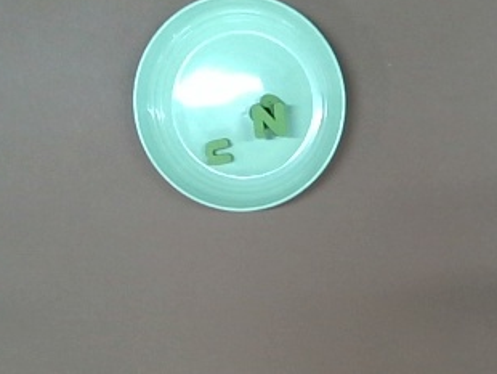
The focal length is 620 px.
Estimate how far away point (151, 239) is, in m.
0.63
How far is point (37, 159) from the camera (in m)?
0.62
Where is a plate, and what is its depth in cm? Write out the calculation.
Pixel: (238, 92)
Edge pixels: (133, 102), (345, 102)
Apparent size = 345 - 133 = 212 px
True size ≈ 19.9 cm
Distance from the camera = focal length * true size / apparent size = 620 * 19.9 / 212 = 58.2 cm
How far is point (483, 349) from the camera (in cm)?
63.6
